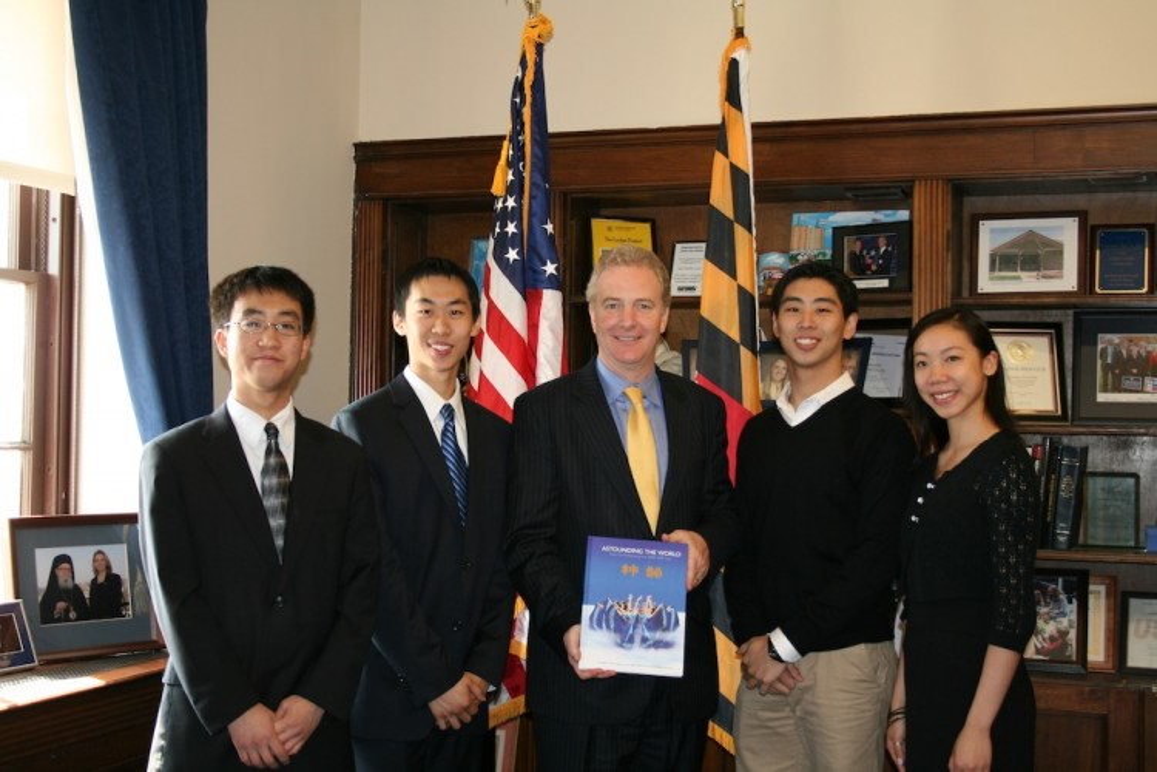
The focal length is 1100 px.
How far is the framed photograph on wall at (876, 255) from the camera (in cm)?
361.9
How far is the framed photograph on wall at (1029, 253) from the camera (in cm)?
352.9
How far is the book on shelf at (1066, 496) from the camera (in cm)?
341.2
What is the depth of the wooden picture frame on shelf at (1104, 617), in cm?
344.1
